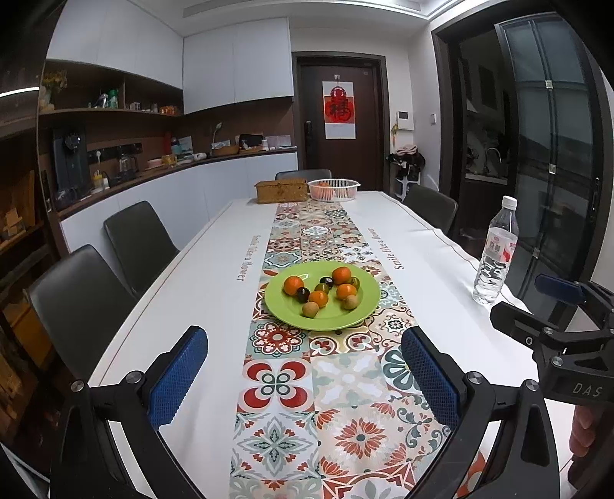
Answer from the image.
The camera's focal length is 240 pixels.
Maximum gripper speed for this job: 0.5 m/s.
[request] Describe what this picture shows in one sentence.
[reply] A gripper's two jaws reach over a long white dining table holding a plate of small round fruits, a clear bottle and two baskets, with chairs, cabinets and a dark door around it.
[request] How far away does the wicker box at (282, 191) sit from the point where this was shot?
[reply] 112.0 centimetres.
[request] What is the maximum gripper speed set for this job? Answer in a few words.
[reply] 0.5 m/s
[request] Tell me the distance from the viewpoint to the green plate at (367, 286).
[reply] 45.0 centimetres.
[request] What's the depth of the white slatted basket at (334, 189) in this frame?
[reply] 106.0 centimetres.
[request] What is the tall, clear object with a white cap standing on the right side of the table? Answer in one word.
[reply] Bottle
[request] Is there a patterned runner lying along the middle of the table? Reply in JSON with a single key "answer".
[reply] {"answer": "yes"}
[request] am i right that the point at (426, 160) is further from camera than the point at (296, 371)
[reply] Yes.
